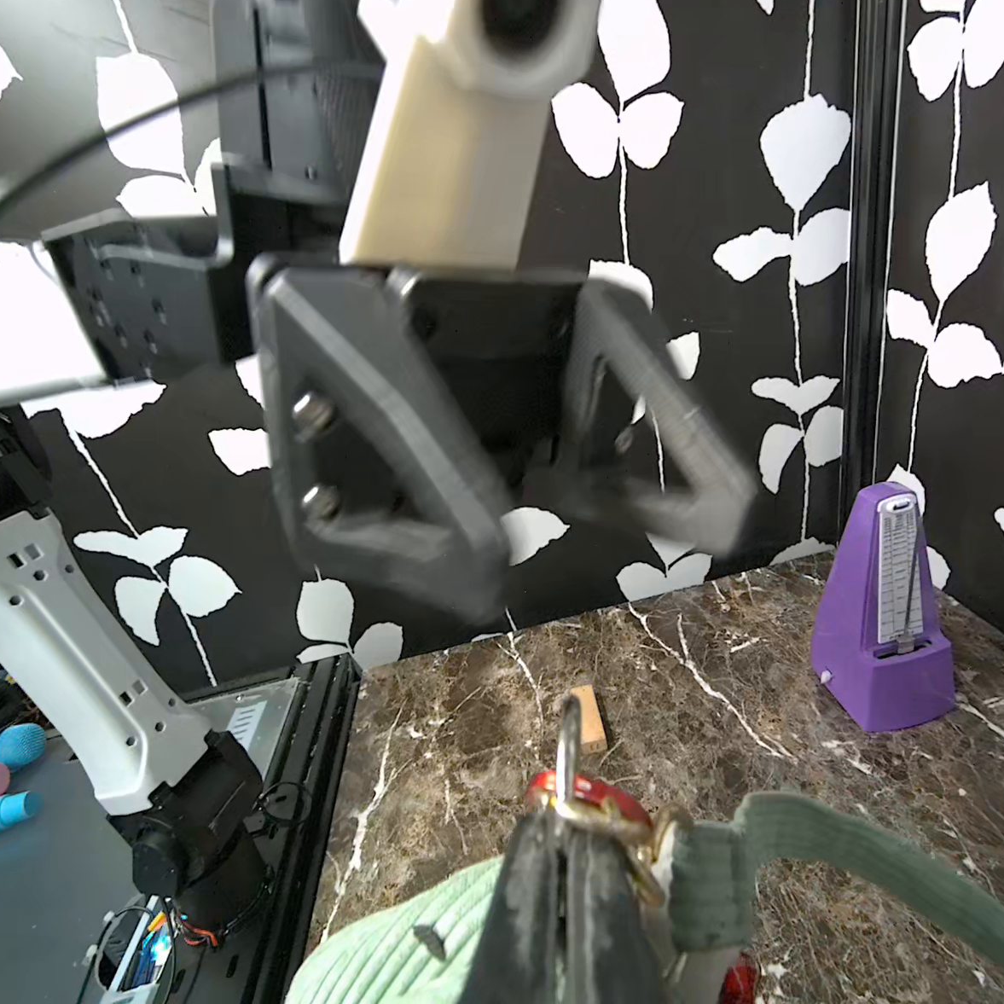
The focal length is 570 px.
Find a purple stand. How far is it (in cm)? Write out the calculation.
Location: (896, 693)
Edge pixels: (847, 522), (899, 728)
Size in pixels = sqrt((899 - 847)**2 + (728 - 522)**2) = 212 px
Real size ~ 17.8 cm
Distance = focal length * real size / size in pixels = 570 * 17.8 / 212 = 47.9 cm
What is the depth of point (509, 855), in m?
0.079
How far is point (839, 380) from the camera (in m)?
0.735
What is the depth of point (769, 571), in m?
0.757
